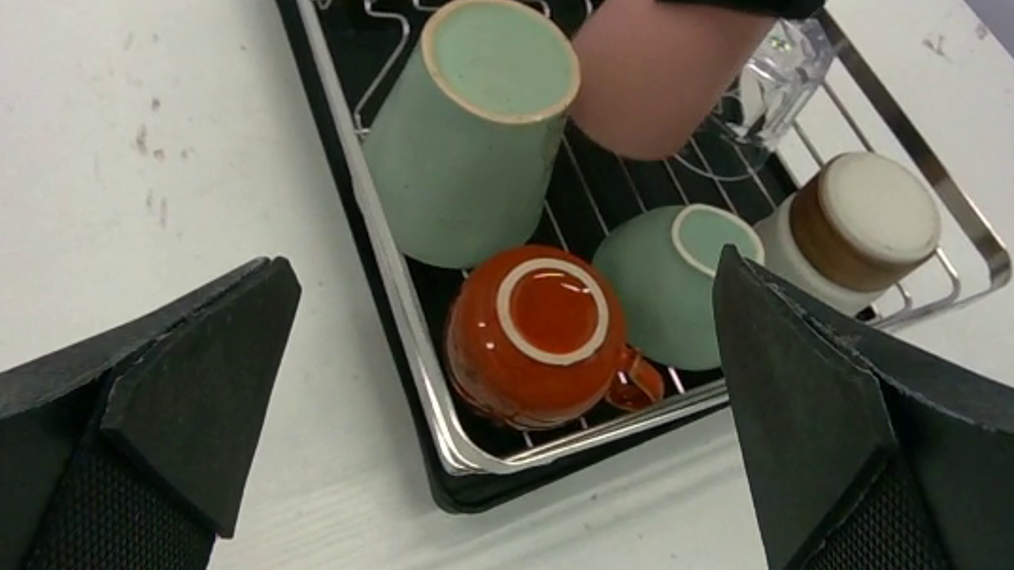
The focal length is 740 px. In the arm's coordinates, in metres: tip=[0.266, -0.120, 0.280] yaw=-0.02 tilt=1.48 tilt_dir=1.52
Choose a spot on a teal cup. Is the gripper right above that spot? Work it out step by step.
Teal cup: pixel (461, 142)
Going straight down, the gripper lands at: (374, 545)
Gap right in the image ≈ 0.008 m
Gap up in the image ≈ 0.131 m
Image right, in the arm's axes = (cos(yaw), sin(yaw)) = (cos(-0.02), sin(-0.02)) = (1.000, -0.020)
Image up, in the arm's axes = (-sin(yaw), cos(yaw)) = (0.020, 1.000)
Move = gap right × image right + gap up × image up = 0.008 × (1.000, -0.020) + 0.131 × (0.020, 1.000) = (0.011, 0.131) m
New position = tip + move = (0.266, -0.120) + (0.011, 0.131) = (0.277, 0.011) m
Length of the move = √(0.011² + 0.131²) = 0.131 m
Lined up (within 0.02 m)? 0.131 ≥ 0.02, so no
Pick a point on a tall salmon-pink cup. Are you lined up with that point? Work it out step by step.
Tall salmon-pink cup: pixel (659, 61)
Going straight down, the gripper lands at: (374, 545)
Gap right in the image ≈ 0.095 m
Gap up in the image ≈ 0.181 m
Image right, in the arm's axes = (cos(yaw), sin(yaw)) = (cos(-0.02), sin(-0.02)) = (1.000, -0.020)
Image up, in the arm's axes = (-sin(yaw), cos(yaw)) = (0.020, 1.000)
Move = gap right × image right + gap up × image up = 0.095 × (1.000, -0.020) + 0.181 × (0.020, 1.000) = (0.099, 0.179) m
New position = tip + move = (0.266, -0.120) + (0.099, 0.179) = (0.365, 0.059) m
Length of the move = √(0.099² + 0.179²) = 0.205 m
Lined up (within 0.02 m)? 0.205 ≥ 0.02, so no
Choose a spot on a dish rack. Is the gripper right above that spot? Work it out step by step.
Dish rack: pixel (361, 19)
Going straight down, the gripper lands at: (374, 545)
Gap right in the image ≈ -0.049 m
Gap up in the image ≈ 0.312 m
Image right, in the arm's axes = (cos(yaw), sin(yaw)) = (cos(-0.02), sin(-0.02)) = (1.000, -0.020)
Image up, in the arm's axes = (-sin(yaw), cos(yaw)) = (0.020, 1.000)
Move = gap right × image right + gap up × image up = -0.049 × (1.000, -0.020) + 0.312 × (0.020, 1.000) = (-0.043, 0.313) m
New position = tip + move = (0.266, -0.120) + (-0.043, 0.313) = (0.223, 0.193) m
Length of the move = √((-0.043)² + 0.313²) = 0.316 m
Lined up (within 0.02 m)? 0.316 ≥ 0.02, so no
